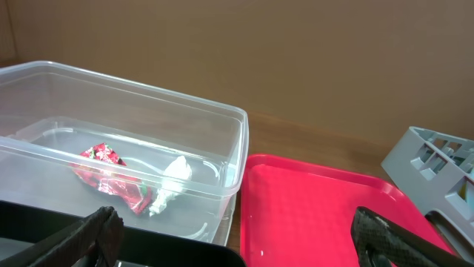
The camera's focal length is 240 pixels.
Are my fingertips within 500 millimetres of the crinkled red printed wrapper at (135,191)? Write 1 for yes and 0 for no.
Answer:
1
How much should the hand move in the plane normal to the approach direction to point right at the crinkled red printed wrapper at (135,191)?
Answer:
121 millimetres left / 116 millimetres down
